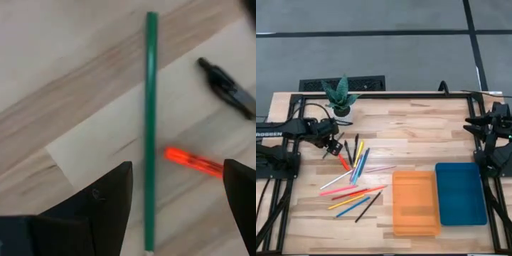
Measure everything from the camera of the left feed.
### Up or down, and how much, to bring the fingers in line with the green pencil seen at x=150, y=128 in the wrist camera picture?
0.5cm up

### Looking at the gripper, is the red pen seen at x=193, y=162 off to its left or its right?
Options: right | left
right

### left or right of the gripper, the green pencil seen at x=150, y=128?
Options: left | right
left

